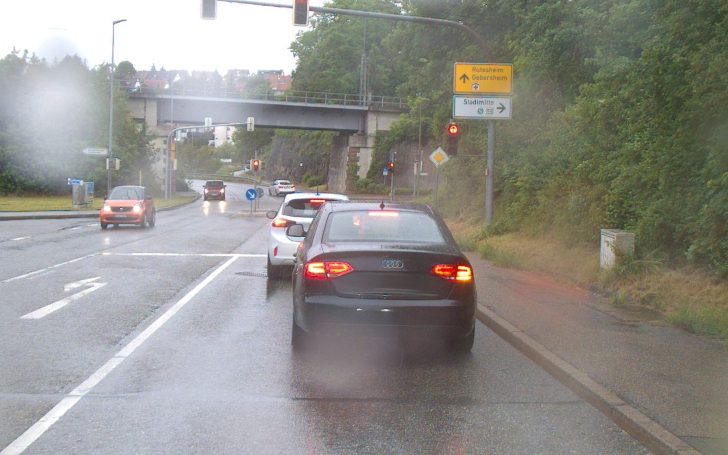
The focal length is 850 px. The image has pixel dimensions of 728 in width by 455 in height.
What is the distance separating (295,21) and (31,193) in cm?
4491

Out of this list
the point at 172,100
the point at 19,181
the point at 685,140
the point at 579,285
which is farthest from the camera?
the point at 172,100

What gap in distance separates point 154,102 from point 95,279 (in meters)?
65.7

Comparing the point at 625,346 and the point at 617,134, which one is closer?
the point at 625,346

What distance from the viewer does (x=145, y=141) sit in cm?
6778

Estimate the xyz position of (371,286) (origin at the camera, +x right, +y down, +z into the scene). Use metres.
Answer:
(0.06, 0.49, 7.48)

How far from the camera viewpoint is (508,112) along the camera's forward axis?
2317cm

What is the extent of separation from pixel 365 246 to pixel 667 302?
226 inches

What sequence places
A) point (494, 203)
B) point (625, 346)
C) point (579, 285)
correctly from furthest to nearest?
point (494, 203)
point (579, 285)
point (625, 346)

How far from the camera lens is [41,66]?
7085cm

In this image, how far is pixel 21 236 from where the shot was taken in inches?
1045

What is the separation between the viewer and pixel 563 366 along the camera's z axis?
7.37m

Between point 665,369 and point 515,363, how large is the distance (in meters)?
1.24

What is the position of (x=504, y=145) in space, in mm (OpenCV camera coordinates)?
(4295, -2389, 25912)

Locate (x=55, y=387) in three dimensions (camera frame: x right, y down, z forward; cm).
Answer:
(-236, 117, 647)

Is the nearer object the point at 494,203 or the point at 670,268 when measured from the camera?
the point at 670,268

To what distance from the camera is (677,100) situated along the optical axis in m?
12.7

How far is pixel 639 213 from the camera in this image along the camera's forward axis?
567 inches

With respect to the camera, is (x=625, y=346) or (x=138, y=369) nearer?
(x=138, y=369)

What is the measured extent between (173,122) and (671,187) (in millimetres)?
62032

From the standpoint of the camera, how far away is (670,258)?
13.0 metres

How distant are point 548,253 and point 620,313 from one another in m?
6.73

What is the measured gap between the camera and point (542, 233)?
20187mm
